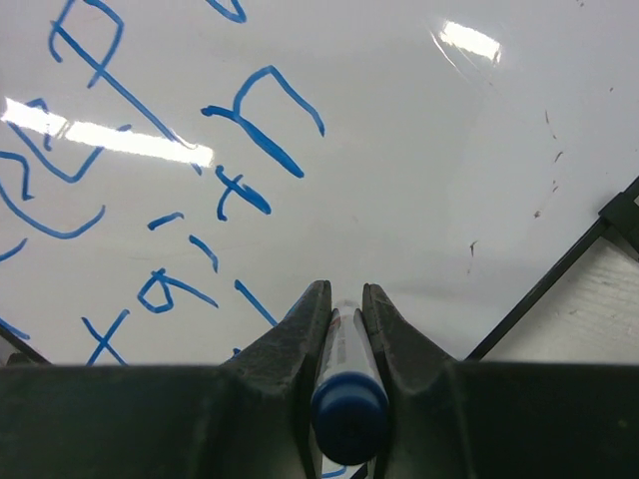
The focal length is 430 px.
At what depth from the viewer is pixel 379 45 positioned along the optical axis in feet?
0.609

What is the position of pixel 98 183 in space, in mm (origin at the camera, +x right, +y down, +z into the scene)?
(-110, -28, 226)

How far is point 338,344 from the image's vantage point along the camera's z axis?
8.9cm

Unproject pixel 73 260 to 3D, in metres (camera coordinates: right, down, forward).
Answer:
(-0.128, 0.011, 0.237)

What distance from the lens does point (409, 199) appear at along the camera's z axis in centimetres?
19.5

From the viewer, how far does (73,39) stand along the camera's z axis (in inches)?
8.44

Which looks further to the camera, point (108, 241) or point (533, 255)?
point (108, 241)

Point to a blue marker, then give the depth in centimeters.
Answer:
[348, 390], 6.8 centimeters

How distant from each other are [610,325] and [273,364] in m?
0.185

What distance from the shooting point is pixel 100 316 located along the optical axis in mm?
240

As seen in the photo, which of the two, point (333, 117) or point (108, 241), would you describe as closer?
point (333, 117)

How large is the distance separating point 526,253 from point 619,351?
64 millimetres

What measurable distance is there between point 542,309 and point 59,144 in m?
0.257

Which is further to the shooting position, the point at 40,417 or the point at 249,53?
the point at 249,53

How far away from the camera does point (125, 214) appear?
226mm

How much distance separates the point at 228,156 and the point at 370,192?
70mm

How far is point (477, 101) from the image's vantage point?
0.181m

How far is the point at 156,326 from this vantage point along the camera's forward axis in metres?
0.235
